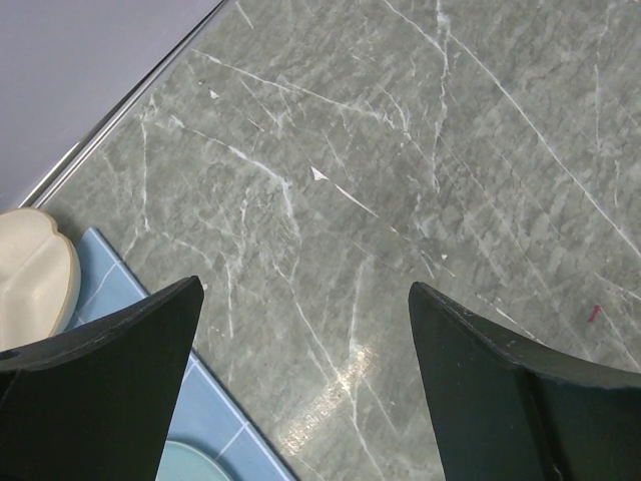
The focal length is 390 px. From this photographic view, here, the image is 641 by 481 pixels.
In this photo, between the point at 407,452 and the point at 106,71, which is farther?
the point at 106,71

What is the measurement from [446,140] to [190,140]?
312 millimetres

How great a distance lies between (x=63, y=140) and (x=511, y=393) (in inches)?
25.49

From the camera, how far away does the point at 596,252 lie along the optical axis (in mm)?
340

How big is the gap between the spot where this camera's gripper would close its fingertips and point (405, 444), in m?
0.260

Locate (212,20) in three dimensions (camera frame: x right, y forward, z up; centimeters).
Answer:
(-15.1, 55.2, 31.6)

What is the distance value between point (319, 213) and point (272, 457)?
242mm

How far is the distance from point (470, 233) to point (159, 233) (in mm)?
351

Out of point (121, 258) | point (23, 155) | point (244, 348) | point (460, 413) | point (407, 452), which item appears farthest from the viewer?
point (23, 155)

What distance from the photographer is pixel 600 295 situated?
0.330 m

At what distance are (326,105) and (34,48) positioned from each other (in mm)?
345

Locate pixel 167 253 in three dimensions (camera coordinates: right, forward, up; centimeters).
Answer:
(-17.9, 46.2, -1.2)

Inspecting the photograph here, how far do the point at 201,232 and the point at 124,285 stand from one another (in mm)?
111

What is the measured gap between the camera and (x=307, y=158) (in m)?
0.446

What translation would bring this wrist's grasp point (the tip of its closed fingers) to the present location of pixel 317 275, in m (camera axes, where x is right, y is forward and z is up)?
(0.005, 0.255, -0.015)

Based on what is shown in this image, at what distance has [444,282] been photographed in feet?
1.209

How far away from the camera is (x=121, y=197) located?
506mm

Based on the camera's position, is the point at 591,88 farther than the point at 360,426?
Yes

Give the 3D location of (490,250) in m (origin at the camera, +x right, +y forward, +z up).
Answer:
(0.160, 0.365, -0.007)

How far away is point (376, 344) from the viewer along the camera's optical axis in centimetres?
36.9

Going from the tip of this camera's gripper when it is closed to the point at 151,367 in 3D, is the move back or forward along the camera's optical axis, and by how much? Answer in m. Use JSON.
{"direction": "back", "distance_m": 0.042}

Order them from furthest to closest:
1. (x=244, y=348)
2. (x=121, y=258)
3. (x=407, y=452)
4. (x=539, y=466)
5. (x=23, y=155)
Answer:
(x=23, y=155) → (x=121, y=258) → (x=244, y=348) → (x=407, y=452) → (x=539, y=466)

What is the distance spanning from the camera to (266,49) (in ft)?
1.670

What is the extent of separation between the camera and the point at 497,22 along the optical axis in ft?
1.408

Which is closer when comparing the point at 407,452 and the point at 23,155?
the point at 407,452

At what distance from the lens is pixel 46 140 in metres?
0.532

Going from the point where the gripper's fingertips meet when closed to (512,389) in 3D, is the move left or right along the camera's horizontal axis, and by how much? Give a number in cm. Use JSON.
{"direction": "right", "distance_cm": 4.1}
